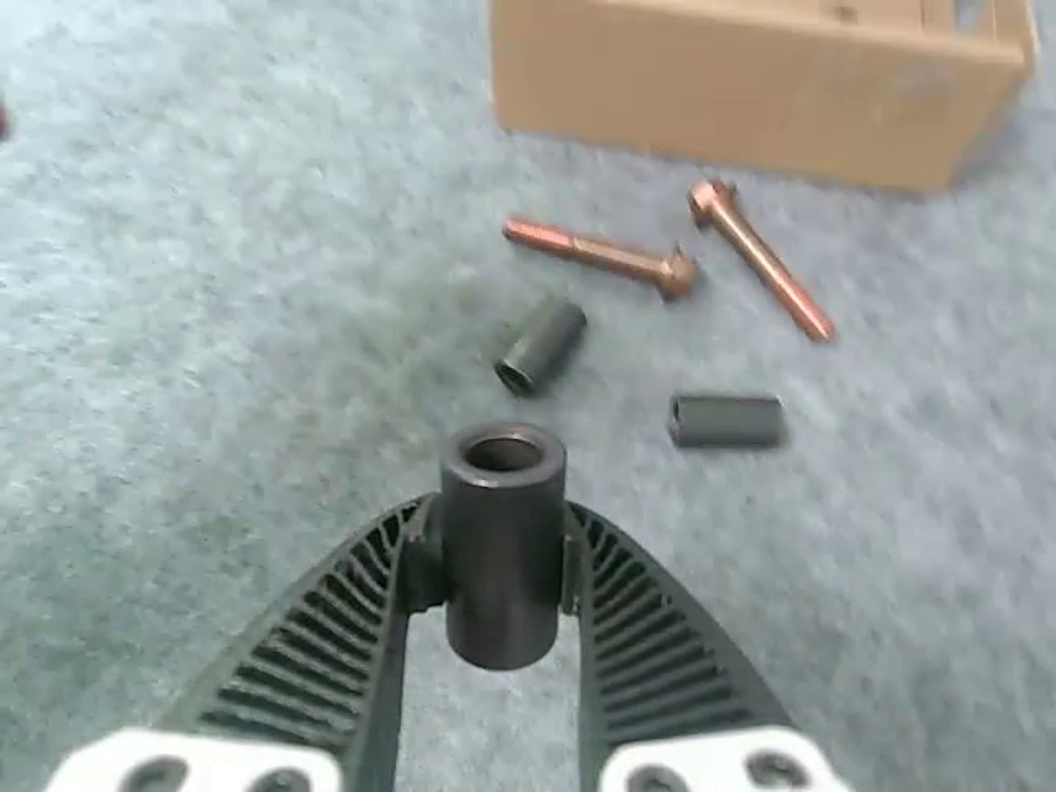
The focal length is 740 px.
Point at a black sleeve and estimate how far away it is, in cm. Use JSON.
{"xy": [500, 538], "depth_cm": 11.1}
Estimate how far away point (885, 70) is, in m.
0.258
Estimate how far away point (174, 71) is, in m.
0.328
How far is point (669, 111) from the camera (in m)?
0.291
